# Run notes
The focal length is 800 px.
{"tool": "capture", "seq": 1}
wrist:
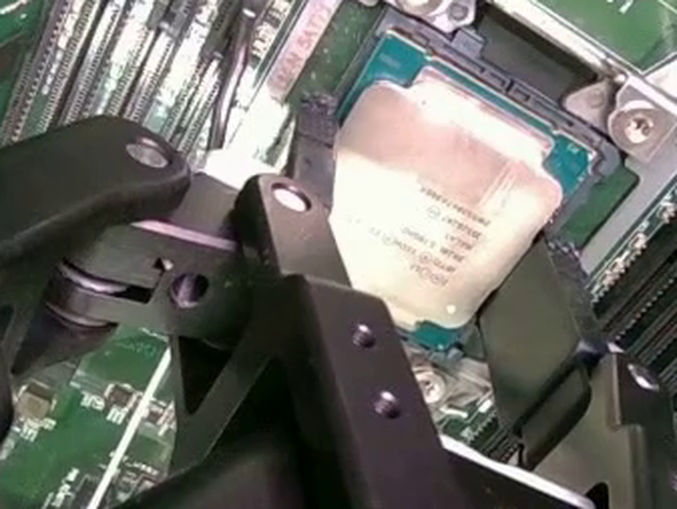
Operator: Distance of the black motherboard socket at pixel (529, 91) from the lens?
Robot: 5.6in
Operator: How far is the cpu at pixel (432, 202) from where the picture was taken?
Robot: 5.8in
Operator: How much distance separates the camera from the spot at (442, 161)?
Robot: 5.6in
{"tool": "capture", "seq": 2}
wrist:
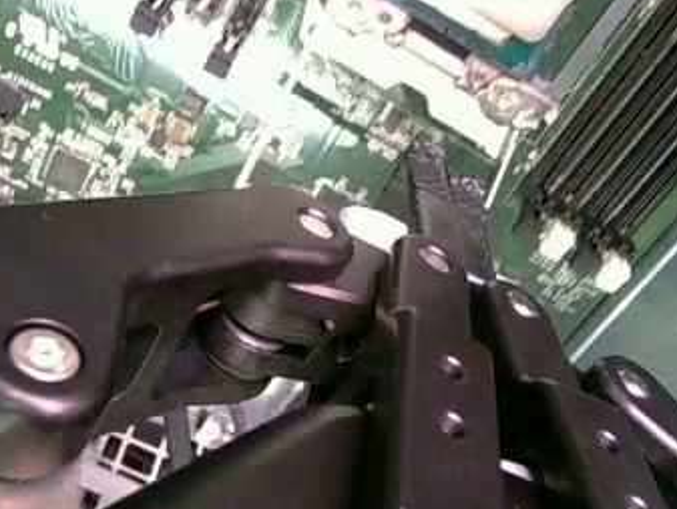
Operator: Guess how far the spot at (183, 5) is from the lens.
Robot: 8.0in
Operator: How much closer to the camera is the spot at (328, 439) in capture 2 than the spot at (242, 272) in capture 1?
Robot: 1.0in
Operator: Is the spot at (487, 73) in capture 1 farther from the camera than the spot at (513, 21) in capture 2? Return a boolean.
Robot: false
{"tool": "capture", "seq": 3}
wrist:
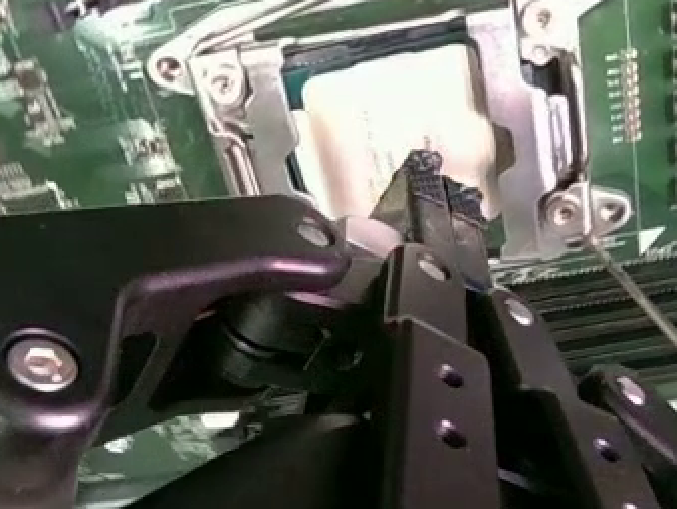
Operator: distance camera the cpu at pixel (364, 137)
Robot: 7.0in
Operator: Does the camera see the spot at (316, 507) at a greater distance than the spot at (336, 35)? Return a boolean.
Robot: false
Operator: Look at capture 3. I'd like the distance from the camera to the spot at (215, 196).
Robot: 7.7in
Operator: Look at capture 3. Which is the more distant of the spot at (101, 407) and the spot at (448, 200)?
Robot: the spot at (448, 200)
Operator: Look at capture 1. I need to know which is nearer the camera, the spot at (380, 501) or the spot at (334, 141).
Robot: the spot at (380, 501)
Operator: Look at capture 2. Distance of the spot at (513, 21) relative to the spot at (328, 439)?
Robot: 5.9in
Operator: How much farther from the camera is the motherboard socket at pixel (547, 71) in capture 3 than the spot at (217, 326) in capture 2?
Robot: 2.5in
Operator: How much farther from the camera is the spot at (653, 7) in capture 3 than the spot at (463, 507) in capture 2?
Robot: 3.8in
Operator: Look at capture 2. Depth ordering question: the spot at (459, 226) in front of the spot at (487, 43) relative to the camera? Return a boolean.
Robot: true
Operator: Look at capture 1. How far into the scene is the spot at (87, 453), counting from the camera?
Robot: 7.7in
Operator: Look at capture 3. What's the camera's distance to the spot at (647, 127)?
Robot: 7.2in
